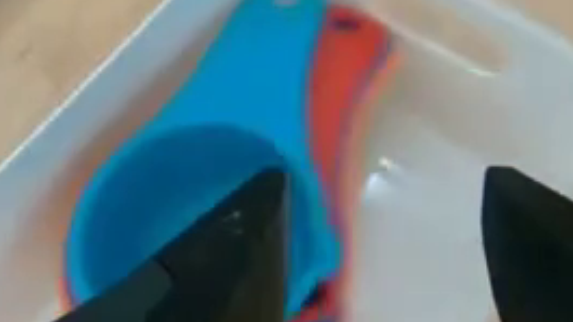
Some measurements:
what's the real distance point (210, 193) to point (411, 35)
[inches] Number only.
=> 3.6
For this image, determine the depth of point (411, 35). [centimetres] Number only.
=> 24.6
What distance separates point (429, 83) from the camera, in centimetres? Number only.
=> 26.3
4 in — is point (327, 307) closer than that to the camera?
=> No.
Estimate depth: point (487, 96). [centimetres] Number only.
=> 24.1
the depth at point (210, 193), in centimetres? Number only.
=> 21.5
